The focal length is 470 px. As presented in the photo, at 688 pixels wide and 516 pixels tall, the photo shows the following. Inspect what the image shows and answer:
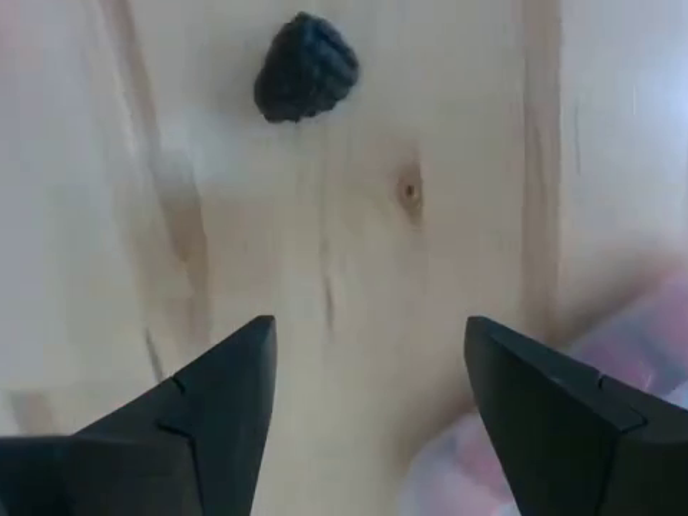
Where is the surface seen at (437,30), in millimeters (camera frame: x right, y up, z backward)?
(26, 62, -128)

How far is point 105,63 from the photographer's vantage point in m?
0.12

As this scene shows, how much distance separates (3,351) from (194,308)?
0.06m

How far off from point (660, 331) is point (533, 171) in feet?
0.24

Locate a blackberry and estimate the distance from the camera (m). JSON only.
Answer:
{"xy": [306, 68], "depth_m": 0.111}

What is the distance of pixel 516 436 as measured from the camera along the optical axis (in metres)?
0.09

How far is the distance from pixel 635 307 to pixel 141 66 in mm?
168

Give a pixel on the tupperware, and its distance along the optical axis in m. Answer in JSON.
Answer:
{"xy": [685, 374], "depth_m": 0.164}

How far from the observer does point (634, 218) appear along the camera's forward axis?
0.15 meters

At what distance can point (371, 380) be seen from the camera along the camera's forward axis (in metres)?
0.15

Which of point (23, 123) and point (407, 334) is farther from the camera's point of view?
point (407, 334)

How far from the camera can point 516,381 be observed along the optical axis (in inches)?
3.31

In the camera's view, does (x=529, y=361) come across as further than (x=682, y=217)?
No

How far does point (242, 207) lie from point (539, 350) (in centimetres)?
8.6

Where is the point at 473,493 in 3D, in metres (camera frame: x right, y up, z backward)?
(0.047, -0.086, -0.169)

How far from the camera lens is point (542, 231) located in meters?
0.14

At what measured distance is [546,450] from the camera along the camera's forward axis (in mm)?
75

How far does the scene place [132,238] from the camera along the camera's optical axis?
13.1 cm

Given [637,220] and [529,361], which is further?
[637,220]
